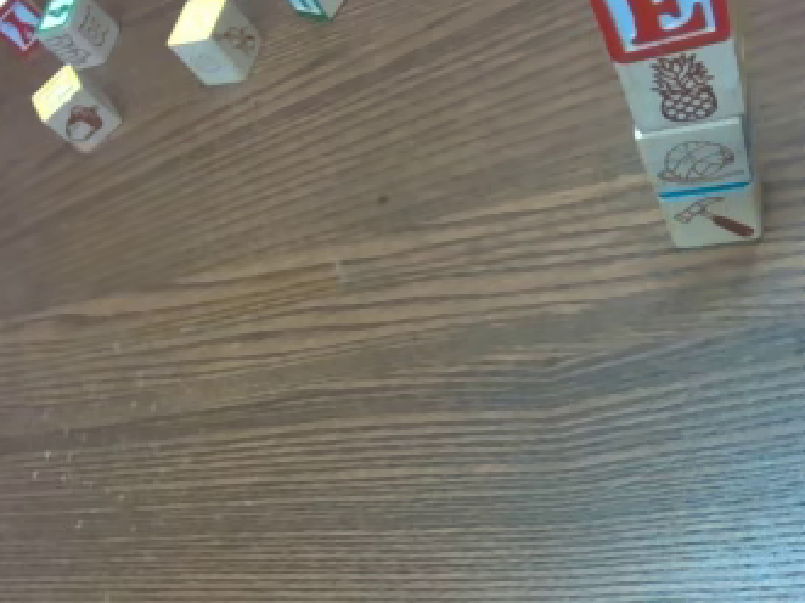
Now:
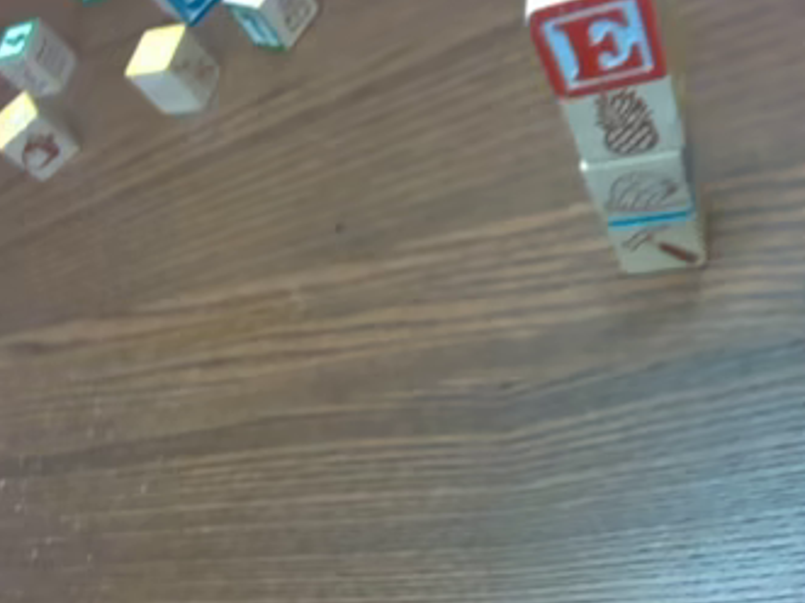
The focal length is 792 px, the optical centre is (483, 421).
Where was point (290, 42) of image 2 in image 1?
[332, 10]
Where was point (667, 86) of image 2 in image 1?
[730, 48]
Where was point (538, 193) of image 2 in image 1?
[587, 163]
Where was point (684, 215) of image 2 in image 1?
[741, 186]
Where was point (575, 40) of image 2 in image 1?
[634, 0]
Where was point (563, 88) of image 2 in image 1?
[619, 52]
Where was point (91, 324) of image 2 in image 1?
[134, 297]
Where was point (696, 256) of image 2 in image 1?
[752, 229]
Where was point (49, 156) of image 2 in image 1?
[92, 129]
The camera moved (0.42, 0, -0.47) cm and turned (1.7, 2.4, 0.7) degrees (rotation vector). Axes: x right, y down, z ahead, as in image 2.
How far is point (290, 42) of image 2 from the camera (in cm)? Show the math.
Same point in image 1: (332, 10)
Lens distortion: small
With the camera's turn undone = (332, 10) rotated by (-1.7, -2.4, -0.7) degrees = (295, 38)
Shift in x = 295 - 290 = 5 px, too small to triangulate
Depth by eye ≈ 41.5 cm
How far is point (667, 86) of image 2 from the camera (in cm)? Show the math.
Same point in image 1: (730, 48)
Lens distortion: small
With the camera's turn undone = (730, 48) rotated by (-1.7, -2.4, -0.7) degrees = (687, 78)
Shift in x = 687 - 667 = 20 px
Pixels from centre = 687 - 483 = 204 px
Depth = (focal length · move right - pixels from centre · move ahead) / shift = (792 · 0.42 - 204 · (-0.47)) / 20 = (332.64 - (-95.88)) / 20 = 428.52 / 20 = 21.4 cm
